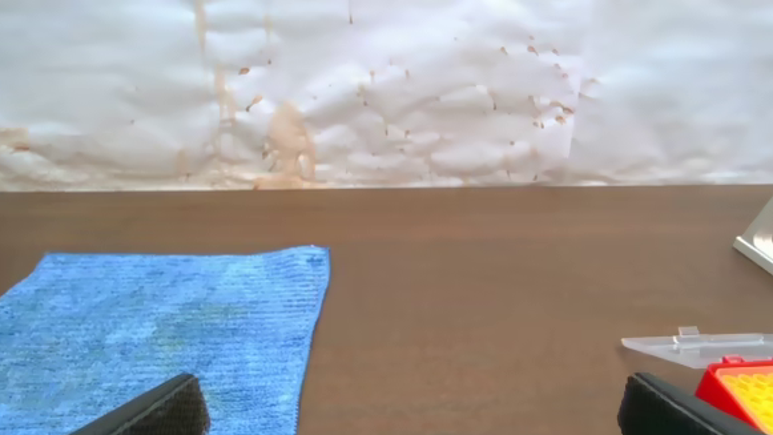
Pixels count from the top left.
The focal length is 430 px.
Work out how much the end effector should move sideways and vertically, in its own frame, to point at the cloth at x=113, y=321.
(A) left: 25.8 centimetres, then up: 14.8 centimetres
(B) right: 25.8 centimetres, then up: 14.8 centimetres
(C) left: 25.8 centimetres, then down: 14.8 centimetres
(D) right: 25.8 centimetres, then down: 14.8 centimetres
C

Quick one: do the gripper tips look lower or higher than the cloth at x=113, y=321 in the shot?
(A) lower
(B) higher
A

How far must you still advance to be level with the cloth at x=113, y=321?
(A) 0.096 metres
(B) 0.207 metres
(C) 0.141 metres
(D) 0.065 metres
B

